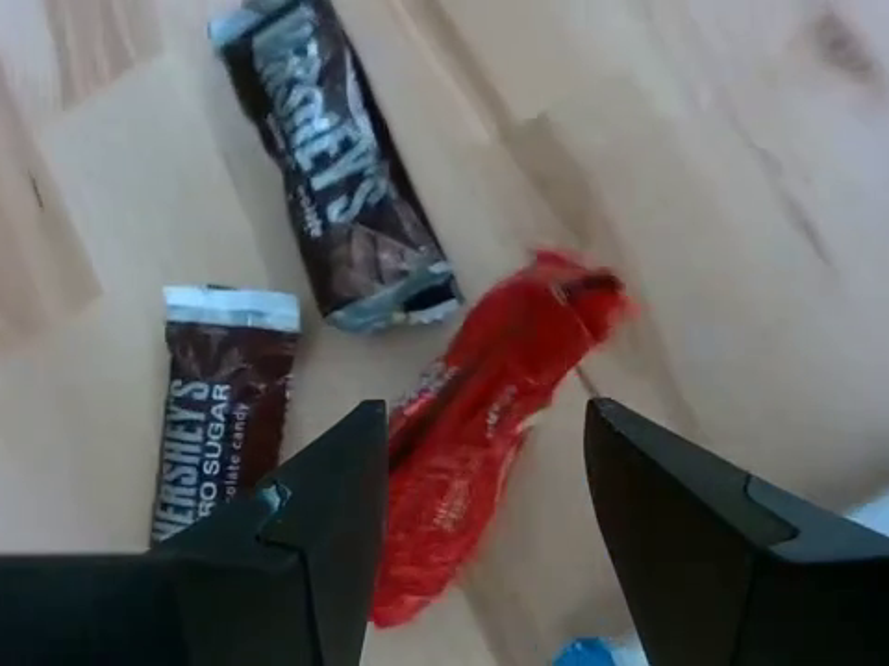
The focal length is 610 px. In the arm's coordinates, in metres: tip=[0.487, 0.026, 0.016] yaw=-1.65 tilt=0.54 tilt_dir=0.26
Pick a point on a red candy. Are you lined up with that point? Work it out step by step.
Red candy: pixel (486, 435)
Going straight down, the gripper lands at: (507, 432)
Gap right in the picture ≈ -0.004 m
Gap up in the picture ≈ 0.000 m
Picture right, in the arm's axes = (cos(yaw), sin(yaw)) = (cos(-1.65), sin(-1.65)) = (-0.079, -0.997)
Picture up, in the arm's axes = (-sin(yaw), cos(yaw)) = (0.997, -0.079)
Move = gap right × picture right + gap up × picture up = -0.004 × (-0.079, -0.997) + 0.000 × (0.997, -0.079) = (0.000, 0.004) m
Target = tip + move = (0.487, 0.026) + (0.000, 0.004) = (0.487, 0.030) m
Distance to move = √(0.000² + 0.004²) = 0.004 m
Lined up (within 0.02 m)? 0.004 < 0.02, so yes
